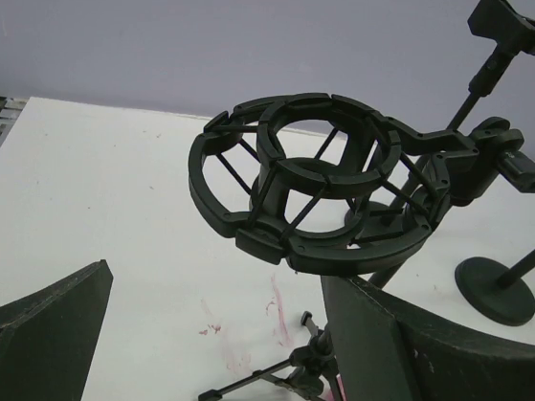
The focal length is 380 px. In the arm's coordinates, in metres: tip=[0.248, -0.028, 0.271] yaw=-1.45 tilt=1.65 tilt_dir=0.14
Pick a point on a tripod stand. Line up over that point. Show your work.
Tripod stand: at (312, 361)
Going straight down, the gripper lands at: (215, 271)
Gap right in the image: about 0.109 m
Gap up in the image: about 0.048 m, after correcting for the viewing angle (in raw pixels, the point is below the landing spot)
Image right, in the arm's axes = (cos(yaw), sin(yaw)) = (cos(-1.45), sin(-1.45)) = (0.121, -0.993)
Image up, in the arm's axes = (-sin(yaw), cos(yaw)) = (0.993, 0.121)
Move = gap right * image right + gap up * image up = 0.109 * (0.121, -0.993) + 0.048 * (0.993, 0.121) = (0.061, -0.102) m
New position = tip + move = (0.248, -0.028) + (0.061, -0.102) = (0.309, -0.130) m
Distance to move = sqrt(0.061^2 + (-0.102)^2) = 0.119 m
Lined up before the move (within 0.02 m)? 0.119 >= 0.02, so no
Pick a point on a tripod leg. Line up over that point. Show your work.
Tripod leg: at (211, 396)
Going straight down, the gripper lands at: (215, 271)
Gap right in the image: about 0.035 m
Gap up in the image: about 0.041 m, after correcting for the viewing angle (in raw pixels, the point is below the landing spot)
Image right, in the arm's axes = (cos(yaw), sin(yaw)) = (cos(-1.45), sin(-1.45)) = (0.121, -0.993)
Image up, in the arm's axes = (-sin(yaw), cos(yaw)) = (0.993, 0.121)
Move = gap right * image right + gap up * image up = 0.035 * (0.121, -0.993) + 0.041 * (0.993, 0.121) = (0.045, -0.030) m
New position = tip + move = (0.248, -0.028) + (0.045, -0.030) = (0.293, -0.058) m
Distance to move = sqrt(0.045^2 + (-0.030)^2) = 0.054 m
Lined up before the move (within 0.02 m)? 0.054 >= 0.02, so no
